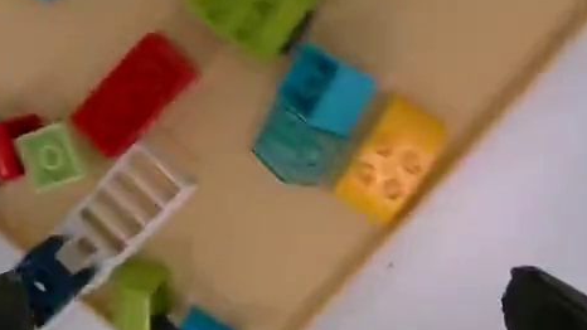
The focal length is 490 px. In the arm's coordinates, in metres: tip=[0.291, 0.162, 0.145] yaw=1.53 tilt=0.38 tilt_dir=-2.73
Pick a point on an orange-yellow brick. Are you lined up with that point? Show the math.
Orange-yellow brick: pixel (391, 160)
Going straight down, the gripper lands at: (322, 148)
Gap right in the picture ≈ 0.034 m
Gap up in the picture ≈ -0.004 m
Picture right, in the arm's axes = (cos(yaw), sin(yaw)) = (cos(1.53), sin(1.53)) = (0.041, 0.999)
Picture up, in the arm's axes = (-sin(yaw), cos(yaw)) = (-0.999, 0.041)
Move = gap right × picture right + gap up × picture up = 0.034 × (0.041, 0.999) + (-0.004) × (-0.999, 0.041) = (0.005, 0.034) m
Goal = tip + move = (0.291, 0.162) + (0.005, 0.034) = (0.296, 0.196) m
Length of the move = √(0.005² + 0.034²) = 0.034 m
Lined up (within 0.02 m)? 0.034 ≥ 0.02, so no
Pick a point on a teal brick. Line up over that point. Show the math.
Teal brick: pixel (316, 106)
Going straight down, the gripper lands at: (322, 148)
Gap right in the picture ≈ -0.001 m
Gap up in the picture ≈ 0.024 m
Picture right, in the arm's axes = (cos(yaw), sin(yaw)) = (cos(1.53), sin(1.53)) = (0.041, 0.999)
Picture up, in the arm's axes = (-sin(yaw), cos(yaw)) = (-0.999, 0.041)
Move = gap right × picture right + gap up × picture up = -0.001 × (0.041, 0.999) + 0.024 × (-0.999, 0.041) = (-0.024, 0.000) m
Goal = tip + move = (0.291, 0.162) + (-0.024, 0.000) = (0.267, 0.162) m
Length of the move = √((-0.024)² + 0.000²) = 0.024 m
Lined up before moving (within 0.02 m)? 0.024 ≥ 0.02, so no
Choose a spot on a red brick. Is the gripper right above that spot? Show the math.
Red brick: pixel (132, 93)
Going straight down, the gripper lands at: (322, 148)
Gap right in the picture ≈ -0.098 m
Gap up in the picture ≈ 0.029 m
Picture right, in the arm's axes = (cos(yaw), sin(yaw)) = (cos(1.53), sin(1.53)) = (0.041, 0.999)
Picture up, in the arm's axes = (-sin(yaw), cos(yaw)) = (-0.999, 0.041)
Move = gap right × picture right + gap up × picture up = -0.098 × (0.041, 0.999) + 0.029 × (-0.999, 0.041) = (-0.033, -0.097) m
Goal = tip + move = (0.291, 0.162) + (-0.033, -0.097) = (0.258, 0.065) m
Length of the move = √((-0.033)² + (-0.097)²) = 0.102 m
Lined up (within 0.02 m)? 0.102 ≥ 0.02, so no
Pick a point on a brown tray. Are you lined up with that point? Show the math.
Brown tray: pixel (242, 239)
Going straight down, the gripper lands at: (322, 148)
Gap right in the picture ≈ -0.047 m
Gap up in the picture ≈ -0.058 m
Picture right, in the arm's axes = (cos(yaw), sin(yaw)) = (cos(1.53), sin(1.53)) = (0.041, 0.999)
Picture up, in the arm's axes = (-sin(yaw), cos(yaw)) = (-0.999, 0.041)
Move = gap right × picture right + gap up × picture up = -0.047 × (0.041, 0.999) + (-0.058) × (-0.999, 0.041) = (0.056, -0.049) m
Goal = tip + move = (0.291, 0.162) + (0.056, -0.049) = (0.347, 0.113) m
Length of the move = √(0.056² + (-0.049)²) = 0.074 m
Lined up (within 0.02 m)? 0.074 ≥ 0.02, so no
